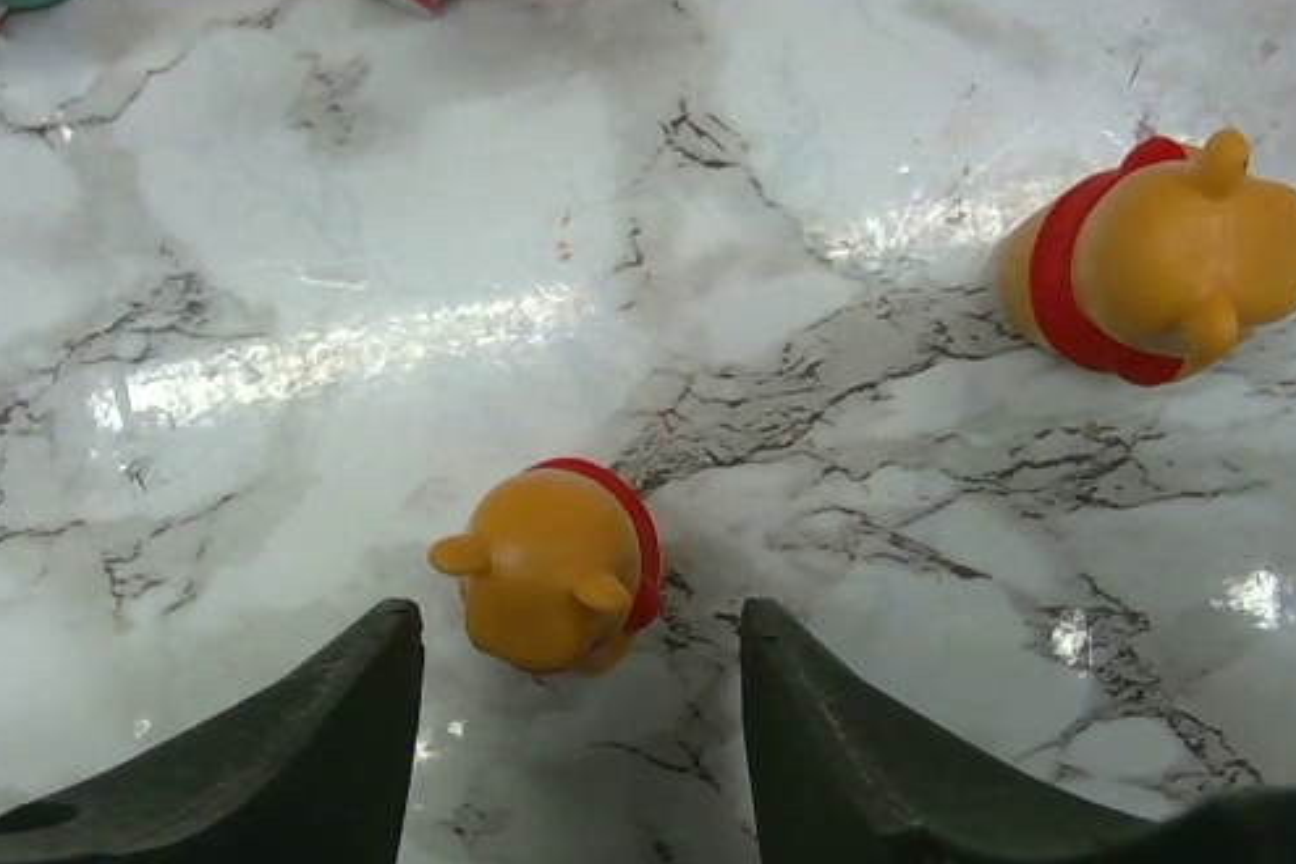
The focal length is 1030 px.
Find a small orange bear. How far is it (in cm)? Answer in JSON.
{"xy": [1142, 278], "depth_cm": 11.6}
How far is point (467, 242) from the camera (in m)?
0.17
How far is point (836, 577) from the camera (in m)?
0.16
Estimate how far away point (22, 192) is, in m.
0.17
